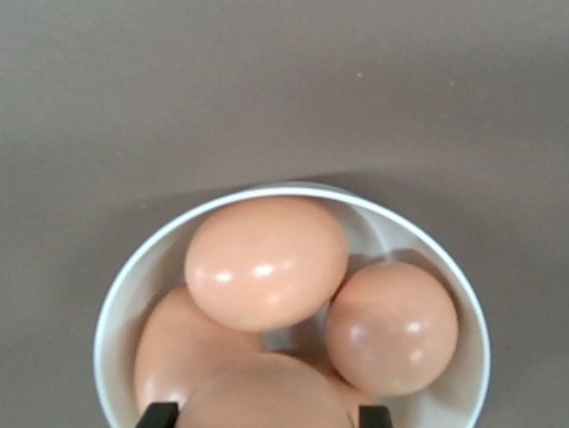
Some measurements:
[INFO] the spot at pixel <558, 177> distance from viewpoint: 219 millimetres.
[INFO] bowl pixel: <463, 405>
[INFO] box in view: No.
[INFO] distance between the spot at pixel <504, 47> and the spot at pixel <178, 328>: 137 millimetres.
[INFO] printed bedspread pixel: No printed bedspread in view.
